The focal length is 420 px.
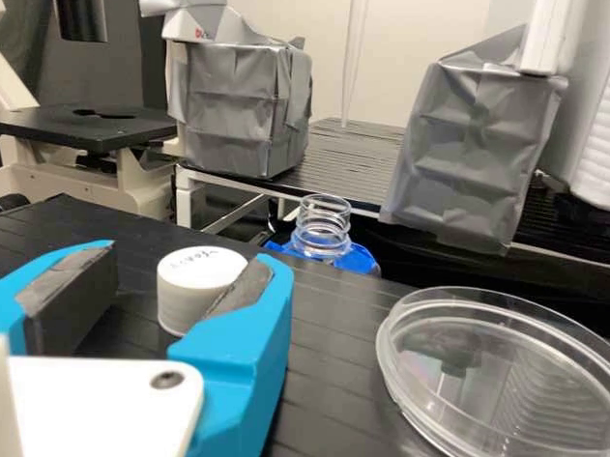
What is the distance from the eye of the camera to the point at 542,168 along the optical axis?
33.6 centimetres

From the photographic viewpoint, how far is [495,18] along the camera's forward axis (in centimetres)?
53.2

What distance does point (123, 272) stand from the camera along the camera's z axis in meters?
0.22

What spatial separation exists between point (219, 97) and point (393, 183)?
172 millimetres

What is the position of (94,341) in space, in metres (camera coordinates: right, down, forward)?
(-0.085, 0.046, 0.172)

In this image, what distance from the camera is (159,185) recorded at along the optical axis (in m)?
0.46

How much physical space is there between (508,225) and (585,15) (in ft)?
0.53

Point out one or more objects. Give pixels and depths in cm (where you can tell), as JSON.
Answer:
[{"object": "cap", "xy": [198, 284]}, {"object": "bottle", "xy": [323, 232], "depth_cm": 27.0}]

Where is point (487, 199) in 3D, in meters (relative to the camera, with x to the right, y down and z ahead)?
(0.129, -0.020, 0.300)

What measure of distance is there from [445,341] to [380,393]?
0.165 ft

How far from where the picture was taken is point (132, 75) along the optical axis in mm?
1059

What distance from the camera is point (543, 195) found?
42.9 cm

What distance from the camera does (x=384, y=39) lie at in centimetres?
80.4

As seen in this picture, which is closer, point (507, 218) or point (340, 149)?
point (507, 218)

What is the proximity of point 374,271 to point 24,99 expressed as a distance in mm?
489

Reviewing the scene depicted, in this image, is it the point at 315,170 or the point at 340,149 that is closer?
the point at 315,170

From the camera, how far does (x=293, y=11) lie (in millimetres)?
862

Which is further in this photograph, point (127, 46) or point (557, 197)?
point (127, 46)
